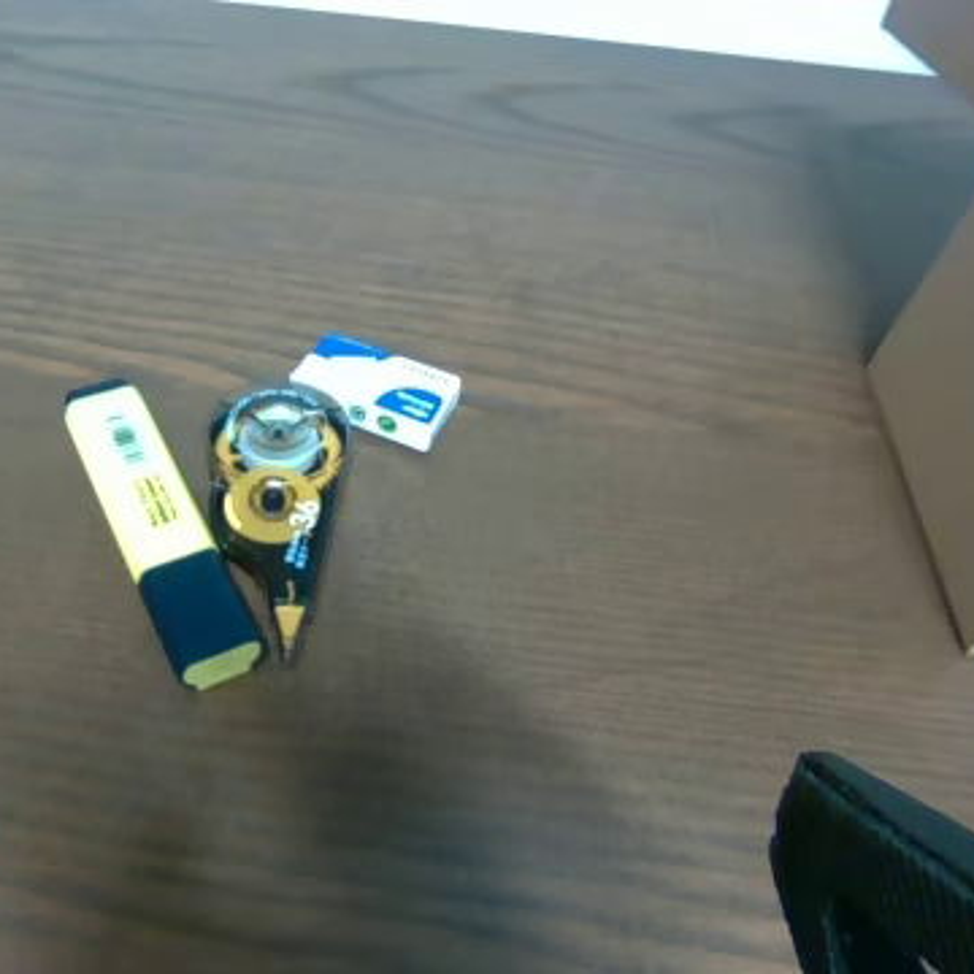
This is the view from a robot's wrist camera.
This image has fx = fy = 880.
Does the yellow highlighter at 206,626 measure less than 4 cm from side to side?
Yes

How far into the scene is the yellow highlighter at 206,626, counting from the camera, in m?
0.235 m

